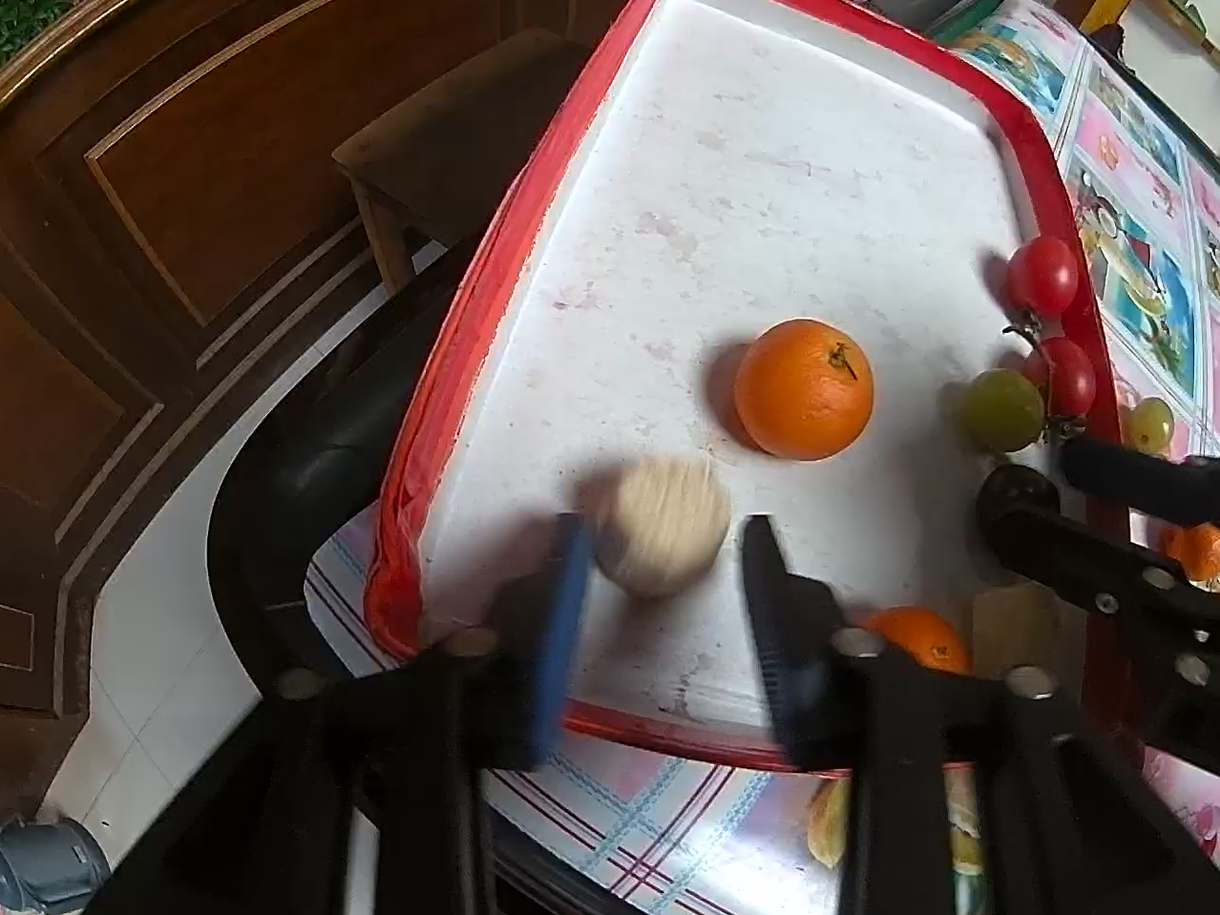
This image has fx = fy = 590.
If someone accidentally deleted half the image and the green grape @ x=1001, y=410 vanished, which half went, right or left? right
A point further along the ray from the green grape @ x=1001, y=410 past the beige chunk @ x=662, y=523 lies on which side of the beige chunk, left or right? left
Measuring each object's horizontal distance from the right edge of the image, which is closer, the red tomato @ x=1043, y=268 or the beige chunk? the red tomato
